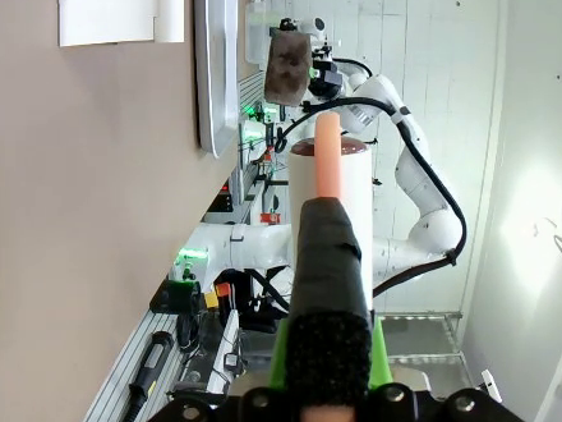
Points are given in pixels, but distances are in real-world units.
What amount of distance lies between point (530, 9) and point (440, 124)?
52.11 inches

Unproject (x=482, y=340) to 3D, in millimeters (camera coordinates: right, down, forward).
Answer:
(1878, 1231, 3963)

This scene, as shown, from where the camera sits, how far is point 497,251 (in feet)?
12.299

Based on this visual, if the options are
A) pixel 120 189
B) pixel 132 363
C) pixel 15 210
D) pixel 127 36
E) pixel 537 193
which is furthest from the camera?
pixel 537 193

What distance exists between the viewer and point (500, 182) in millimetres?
3716

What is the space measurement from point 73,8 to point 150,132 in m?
0.251

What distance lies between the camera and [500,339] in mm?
3563

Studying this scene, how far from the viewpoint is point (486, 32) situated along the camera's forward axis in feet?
11.499

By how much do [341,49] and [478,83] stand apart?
4.059 ft

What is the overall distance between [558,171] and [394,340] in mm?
2433

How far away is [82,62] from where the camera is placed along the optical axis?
1.264 feet

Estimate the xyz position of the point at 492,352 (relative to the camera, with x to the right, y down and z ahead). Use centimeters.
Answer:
(186.5, 126.8, 369.7)

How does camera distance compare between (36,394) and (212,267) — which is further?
(212,267)

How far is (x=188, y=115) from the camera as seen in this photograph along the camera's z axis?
2.467 feet

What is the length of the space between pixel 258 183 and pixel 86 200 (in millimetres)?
2400

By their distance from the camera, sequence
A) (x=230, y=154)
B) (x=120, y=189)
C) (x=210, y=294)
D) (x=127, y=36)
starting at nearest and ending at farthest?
(x=127, y=36) < (x=120, y=189) < (x=230, y=154) < (x=210, y=294)

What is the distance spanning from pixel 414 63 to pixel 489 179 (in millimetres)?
1280

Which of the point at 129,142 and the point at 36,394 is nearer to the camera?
the point at 36,394

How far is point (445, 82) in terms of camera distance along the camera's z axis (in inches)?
146.75

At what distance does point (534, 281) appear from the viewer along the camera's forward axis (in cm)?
300.5

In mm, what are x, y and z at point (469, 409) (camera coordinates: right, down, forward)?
(41, 44, 89)

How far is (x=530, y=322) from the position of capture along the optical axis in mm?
3008

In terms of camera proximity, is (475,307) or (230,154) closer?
(230,154)
